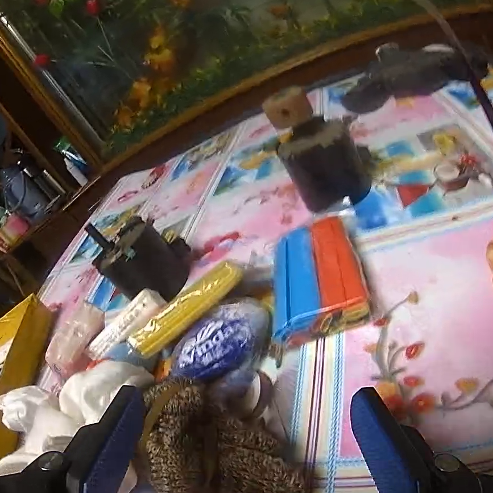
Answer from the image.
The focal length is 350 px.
Any idea how wide the blue-and-orange sponge pack at pixel (319, 283) is?
a: 52mm b: 97mm
-> a
I want to know how far the yellow box at pixel (25, 324) is from the blue-and-orange sponge pack at pixel (319, 283).
a: 608mm b: 1020mm c: 362mm
-> c
How far is the yellow box at pixel (25, 324) from where the picture was taken?
a: 760mm b: 368mm c: 1092mm d: 529mm
-> b
What's the z-distance of the blue-and-orange sponge pack at pixel (319, 283) from the camera?
a: 186mm b: 303mm c: 114mm d: 492mm
-> a
